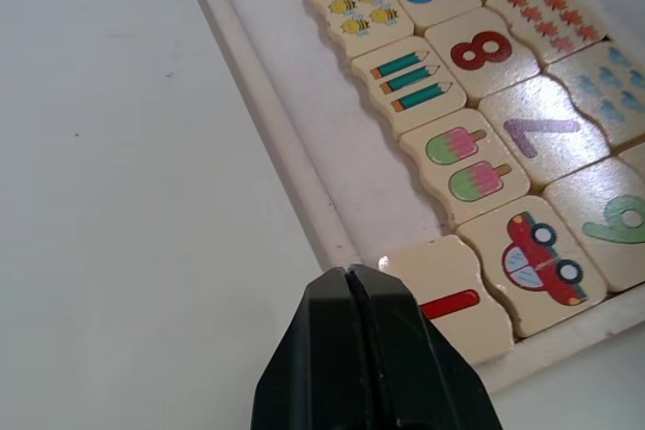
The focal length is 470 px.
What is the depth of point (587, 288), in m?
0.128
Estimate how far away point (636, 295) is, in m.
0.128
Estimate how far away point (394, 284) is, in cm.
8.5
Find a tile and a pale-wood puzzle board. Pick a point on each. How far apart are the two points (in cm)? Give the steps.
Tile: pixel (538, 272), depth ≈ 13.1 cm
Pale-wood puzzle board: pixel (364, 204), depth ≈ 14.7 cm
Offset across the image ≈ 5.1 cm
Depth offset = 14.7 − 13.1 = 1.6 cm
Distance = √(offset across the image² + depth offset²) = √(5.1² + 1.6²) = 5.3 cm
